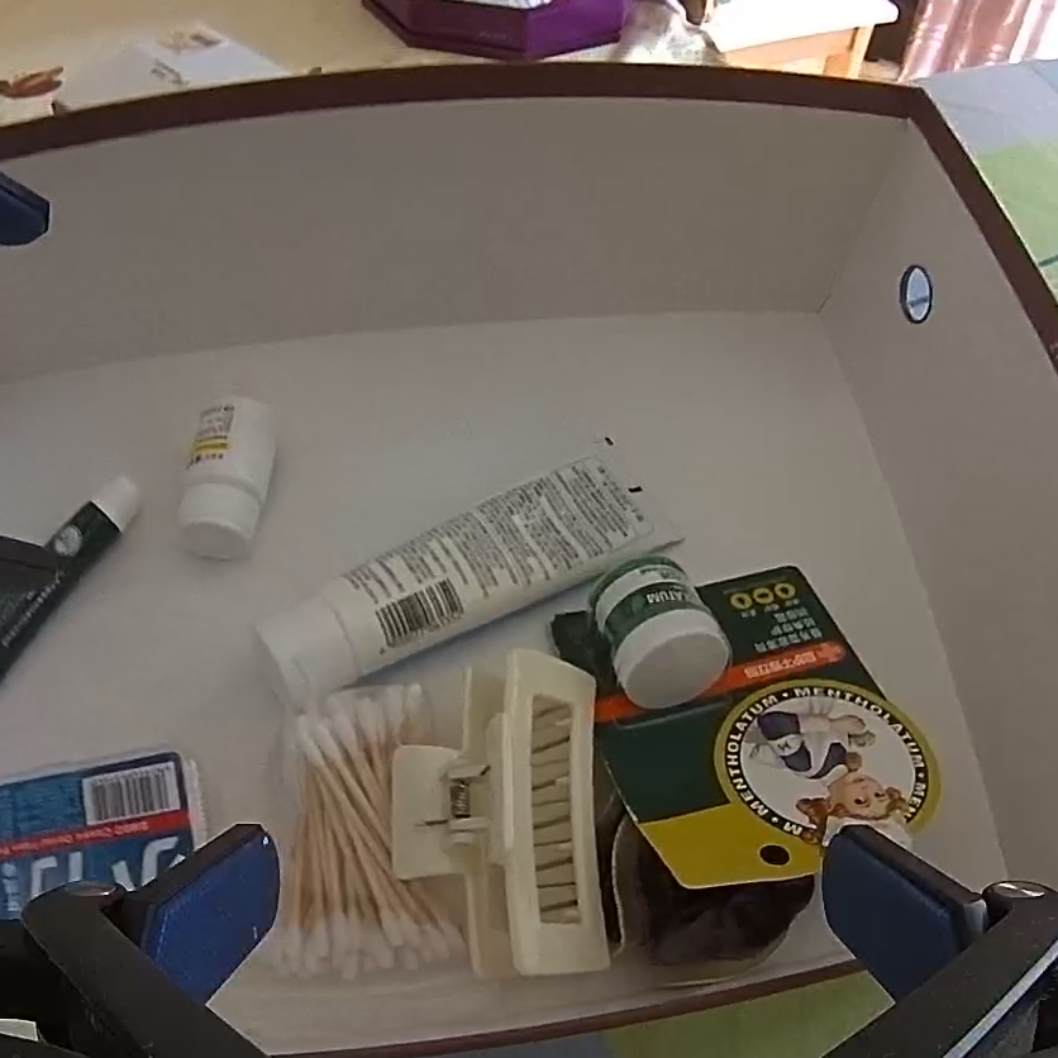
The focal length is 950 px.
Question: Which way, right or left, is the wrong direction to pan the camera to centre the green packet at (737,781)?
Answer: left

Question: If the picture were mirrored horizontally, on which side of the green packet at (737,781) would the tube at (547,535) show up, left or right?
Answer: right

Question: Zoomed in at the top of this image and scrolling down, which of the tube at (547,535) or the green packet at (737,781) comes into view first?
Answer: the tube

